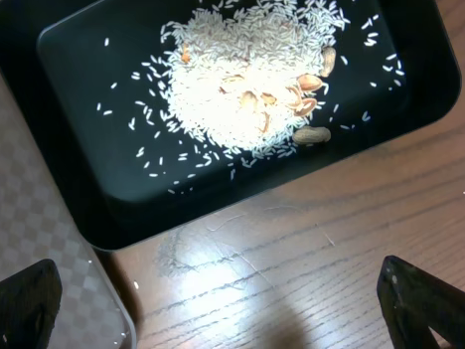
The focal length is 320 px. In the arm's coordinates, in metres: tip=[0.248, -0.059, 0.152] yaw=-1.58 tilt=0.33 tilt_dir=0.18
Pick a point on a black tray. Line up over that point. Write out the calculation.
Black tray: at (51, 26)
Where the gripper would land: (226, 196)
Offset right in the image: about -0.137 m
Offset up in the image: about 0.129 m
Image right, in the arm's axes = (cos(yaw), sin(yaw)) = (cos(-1.58), sin(-1.58)) = (-0.009, -1.000)
Image up, in the arm's axes = (-sin(yaw), cos(yaw)) = (1.000, -0.009)
Move = offset right * image right + offset up * image up = -0.137 * (-0.009, -1.000) + 0.129 * (1.000, -0.009) = (0.130, 0.136) m
Goal = tip + move = (0.248, -0.059) + (0.130, 0.136) = (0.378, 0.077) m
Distance to move = sqrt(0.130^2 + 0.136^2) = 0.188 m
Already lined up (within 0.02 m)? 0.188 >= 0.02, so no
